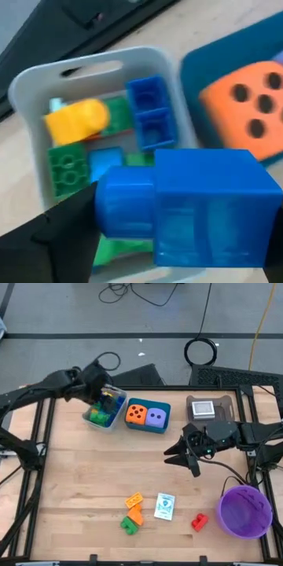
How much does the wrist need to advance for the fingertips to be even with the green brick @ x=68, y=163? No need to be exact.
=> 5 inches
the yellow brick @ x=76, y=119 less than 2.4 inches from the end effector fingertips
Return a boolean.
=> false
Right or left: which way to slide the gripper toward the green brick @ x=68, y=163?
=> left
